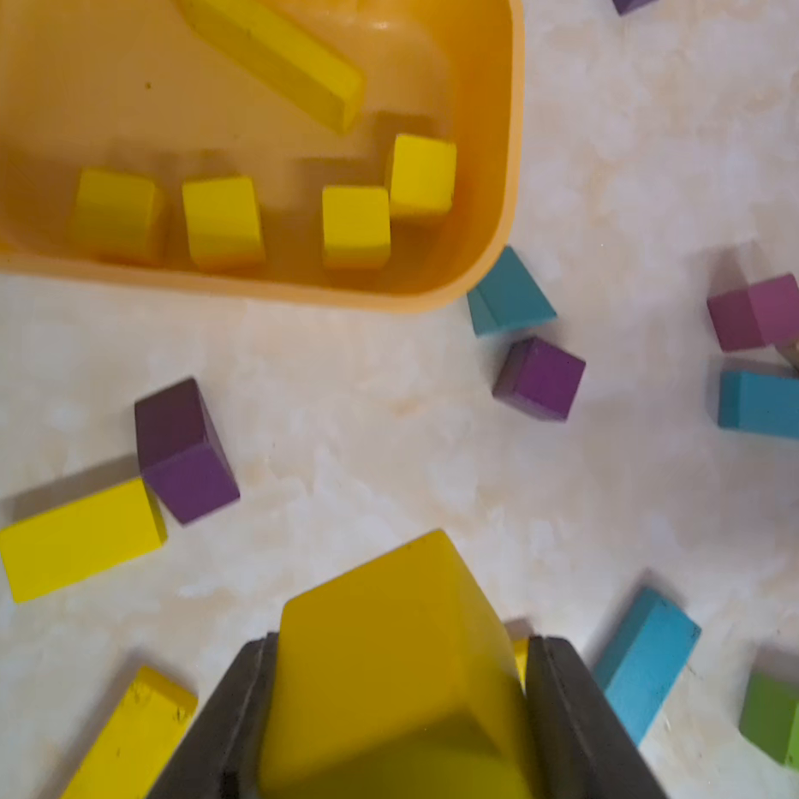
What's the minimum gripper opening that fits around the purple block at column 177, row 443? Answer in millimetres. 33
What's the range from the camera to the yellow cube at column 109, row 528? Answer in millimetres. 244
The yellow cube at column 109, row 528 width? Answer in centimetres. 3.0
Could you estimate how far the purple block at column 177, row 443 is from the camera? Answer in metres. 0.242
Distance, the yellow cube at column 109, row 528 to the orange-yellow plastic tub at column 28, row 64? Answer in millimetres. 201
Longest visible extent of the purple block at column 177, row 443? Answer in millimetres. 56
